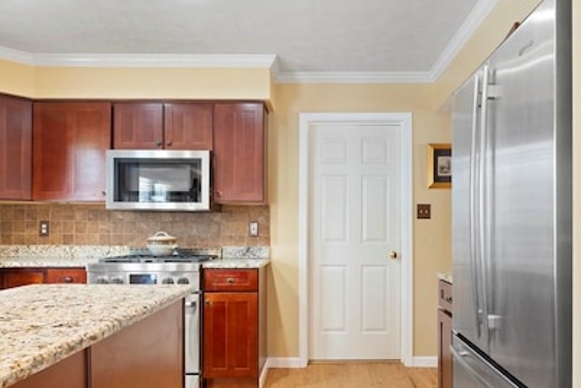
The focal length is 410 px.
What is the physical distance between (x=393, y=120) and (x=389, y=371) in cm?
207

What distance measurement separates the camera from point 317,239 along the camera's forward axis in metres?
3.54

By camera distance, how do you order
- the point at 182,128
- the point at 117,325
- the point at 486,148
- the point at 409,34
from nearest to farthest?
the point at 117,325 → the point at 486,148 → the point at 409,34 → the point at 182,128

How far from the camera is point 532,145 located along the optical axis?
1.14 metres

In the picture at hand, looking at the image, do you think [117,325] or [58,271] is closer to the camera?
[117,325]

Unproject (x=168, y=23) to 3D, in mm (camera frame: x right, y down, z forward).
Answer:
(-768, -1076, 2847)

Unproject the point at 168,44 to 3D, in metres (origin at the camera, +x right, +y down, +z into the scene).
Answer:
(-0.85, -1.05, 3.14)

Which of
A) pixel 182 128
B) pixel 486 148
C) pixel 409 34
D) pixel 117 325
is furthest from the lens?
pixel 182 128

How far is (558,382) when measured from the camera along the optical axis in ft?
3.25

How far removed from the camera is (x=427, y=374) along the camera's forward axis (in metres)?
3.10

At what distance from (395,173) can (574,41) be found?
8.40 feet

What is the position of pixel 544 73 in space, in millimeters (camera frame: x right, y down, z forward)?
(697, -328, 1112)

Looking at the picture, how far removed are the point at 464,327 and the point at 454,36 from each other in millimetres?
2050

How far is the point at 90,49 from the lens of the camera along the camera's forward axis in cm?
327

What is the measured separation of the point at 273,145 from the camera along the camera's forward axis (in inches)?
141

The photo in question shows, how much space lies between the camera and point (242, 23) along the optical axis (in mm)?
2797

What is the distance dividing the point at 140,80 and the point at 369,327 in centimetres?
271

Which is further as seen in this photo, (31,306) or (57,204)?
(57,204)

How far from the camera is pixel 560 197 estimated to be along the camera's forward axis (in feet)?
3.39

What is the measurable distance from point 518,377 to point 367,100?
2.74 m

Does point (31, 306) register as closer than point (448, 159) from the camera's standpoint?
Yes

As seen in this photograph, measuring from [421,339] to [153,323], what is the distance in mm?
2605

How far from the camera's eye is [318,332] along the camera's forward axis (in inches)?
137
